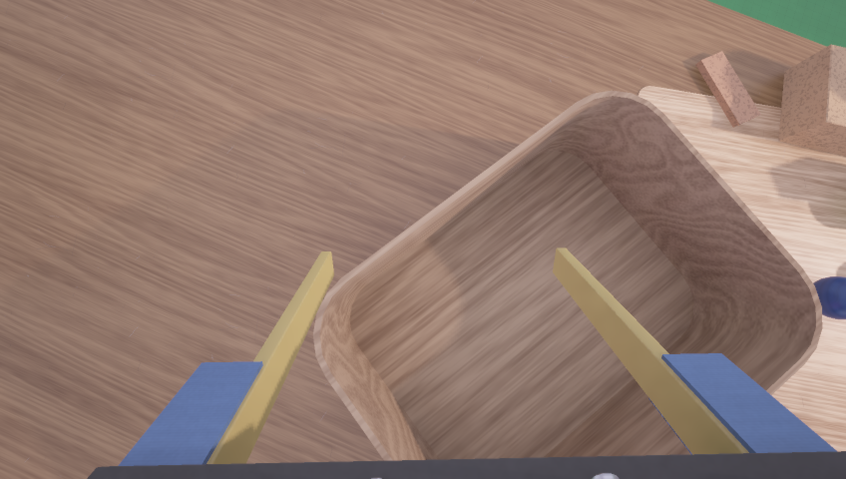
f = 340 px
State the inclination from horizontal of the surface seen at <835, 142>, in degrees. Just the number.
90
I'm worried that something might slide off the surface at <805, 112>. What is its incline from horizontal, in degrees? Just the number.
90
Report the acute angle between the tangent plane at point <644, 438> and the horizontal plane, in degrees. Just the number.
90
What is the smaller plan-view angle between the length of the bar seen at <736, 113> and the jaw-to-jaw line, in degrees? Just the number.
66
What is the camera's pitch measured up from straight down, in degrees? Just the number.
8
